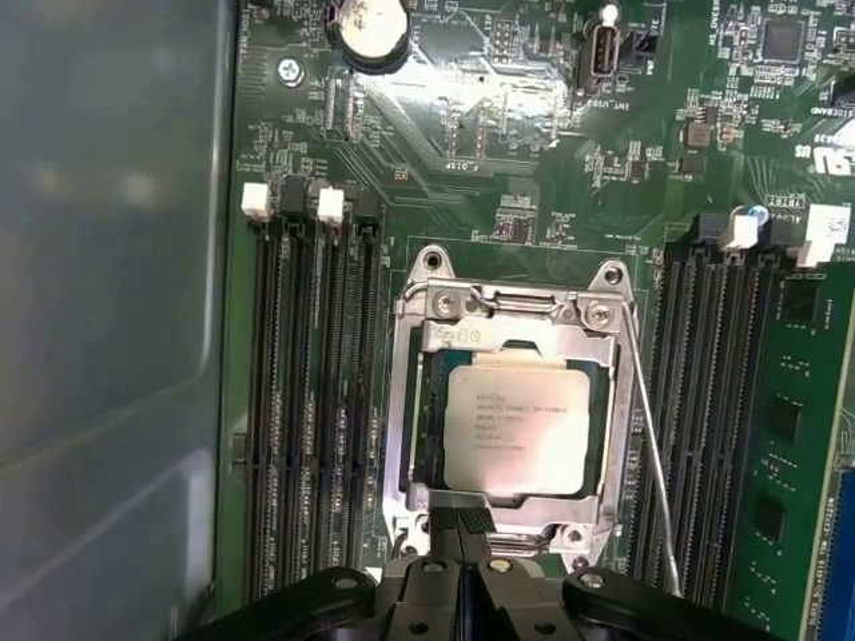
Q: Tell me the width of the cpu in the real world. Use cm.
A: It measures about 4.4 cm.
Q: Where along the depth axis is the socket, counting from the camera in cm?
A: 16.6 cm.
